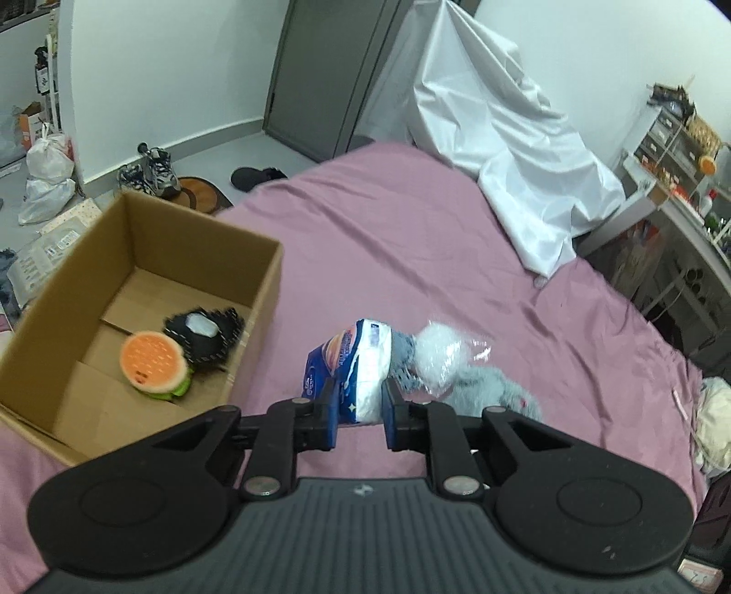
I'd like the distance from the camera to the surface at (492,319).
about 15.2 inches
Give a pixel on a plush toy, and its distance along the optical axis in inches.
(489,389), 10.0 inches
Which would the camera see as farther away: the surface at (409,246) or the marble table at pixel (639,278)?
No marble table in view, so I can't say.
